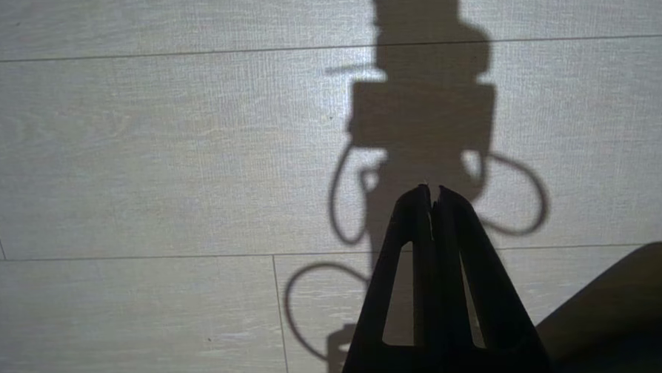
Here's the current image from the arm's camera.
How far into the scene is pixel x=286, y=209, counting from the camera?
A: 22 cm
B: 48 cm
B
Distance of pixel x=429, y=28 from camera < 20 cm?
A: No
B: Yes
A
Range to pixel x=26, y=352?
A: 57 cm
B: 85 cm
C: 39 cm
A
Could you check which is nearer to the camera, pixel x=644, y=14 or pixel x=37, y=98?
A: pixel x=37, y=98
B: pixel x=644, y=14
B
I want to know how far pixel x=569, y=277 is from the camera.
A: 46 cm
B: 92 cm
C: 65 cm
A
